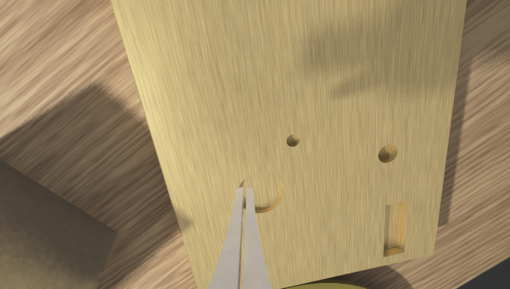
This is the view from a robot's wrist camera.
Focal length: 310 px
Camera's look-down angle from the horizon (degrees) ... 65°
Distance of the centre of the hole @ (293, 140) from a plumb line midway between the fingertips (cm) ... 2.7 centimeters
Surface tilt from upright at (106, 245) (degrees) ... 0°
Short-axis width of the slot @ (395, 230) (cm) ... 1.2 centimeters
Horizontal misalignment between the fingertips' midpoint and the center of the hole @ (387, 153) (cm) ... 7.5 centimeters
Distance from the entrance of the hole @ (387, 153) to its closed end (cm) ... 0.5 centimeters
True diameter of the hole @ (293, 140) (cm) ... 0.6 centimeters
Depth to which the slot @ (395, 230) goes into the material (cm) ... 0.5 centimeters
